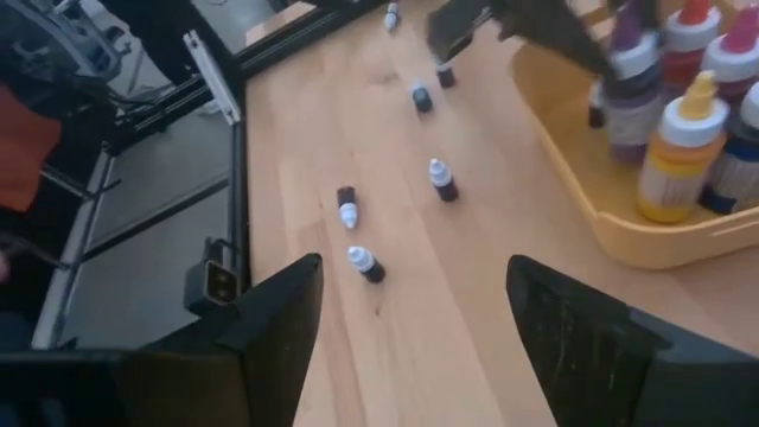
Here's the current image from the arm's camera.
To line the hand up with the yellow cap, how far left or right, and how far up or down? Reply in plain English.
Go 15.8 centimeters right and 3.8 centimeters up.
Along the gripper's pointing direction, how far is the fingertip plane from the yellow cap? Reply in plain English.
Close to 11.6 centimeters.
